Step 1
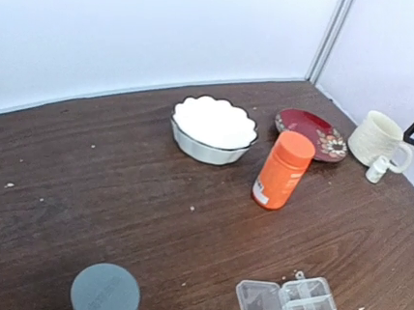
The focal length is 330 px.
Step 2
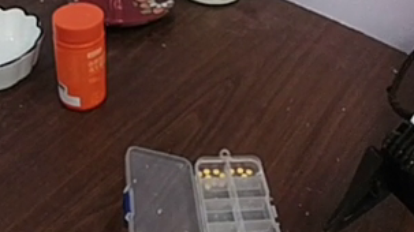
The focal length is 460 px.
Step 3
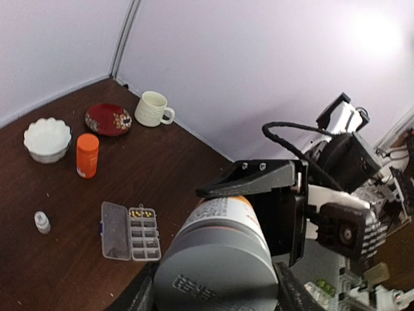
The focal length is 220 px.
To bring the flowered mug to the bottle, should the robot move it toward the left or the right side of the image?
Left.
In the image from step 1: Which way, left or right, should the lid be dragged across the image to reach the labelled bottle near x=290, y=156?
Right.
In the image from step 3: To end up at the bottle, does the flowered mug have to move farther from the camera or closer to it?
Closer.
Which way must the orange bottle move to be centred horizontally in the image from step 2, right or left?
Right.
